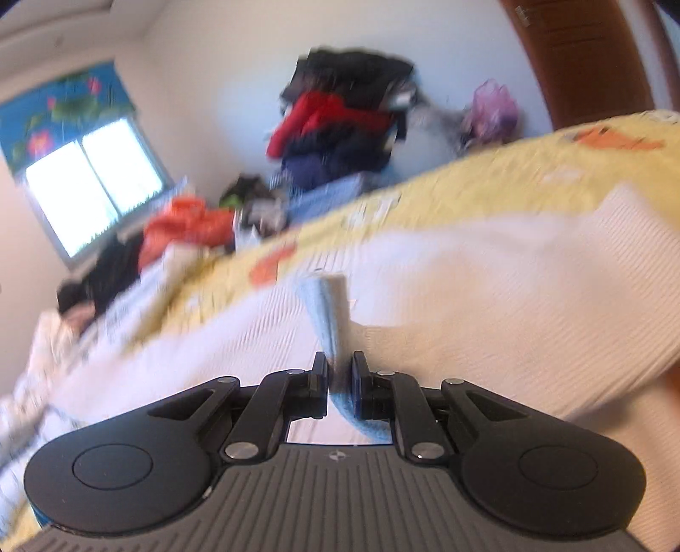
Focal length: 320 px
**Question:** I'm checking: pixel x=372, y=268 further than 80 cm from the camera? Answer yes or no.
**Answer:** No

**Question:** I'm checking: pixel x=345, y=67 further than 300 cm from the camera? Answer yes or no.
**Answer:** No

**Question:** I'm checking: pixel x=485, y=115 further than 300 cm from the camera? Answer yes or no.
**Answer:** No

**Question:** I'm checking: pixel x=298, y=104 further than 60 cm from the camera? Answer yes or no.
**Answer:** Yes

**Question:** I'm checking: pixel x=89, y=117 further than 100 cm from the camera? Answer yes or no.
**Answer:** Yes

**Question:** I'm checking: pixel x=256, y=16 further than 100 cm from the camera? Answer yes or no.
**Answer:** Yes

